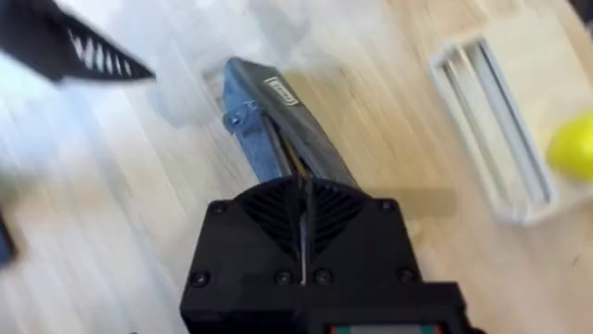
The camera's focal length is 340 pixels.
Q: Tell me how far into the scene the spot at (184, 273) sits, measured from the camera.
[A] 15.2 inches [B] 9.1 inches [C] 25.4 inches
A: [A]
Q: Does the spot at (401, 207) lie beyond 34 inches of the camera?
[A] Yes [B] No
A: [B]
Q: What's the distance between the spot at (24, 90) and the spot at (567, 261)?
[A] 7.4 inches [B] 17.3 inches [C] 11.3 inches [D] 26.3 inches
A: [D]
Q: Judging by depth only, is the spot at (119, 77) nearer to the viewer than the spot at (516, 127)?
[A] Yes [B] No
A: [A]
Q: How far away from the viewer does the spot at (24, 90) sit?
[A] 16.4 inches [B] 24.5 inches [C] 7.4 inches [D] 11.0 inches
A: [A]
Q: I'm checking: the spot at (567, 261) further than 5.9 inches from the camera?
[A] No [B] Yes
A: [B]
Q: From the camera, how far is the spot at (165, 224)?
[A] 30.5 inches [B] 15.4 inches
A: [B]
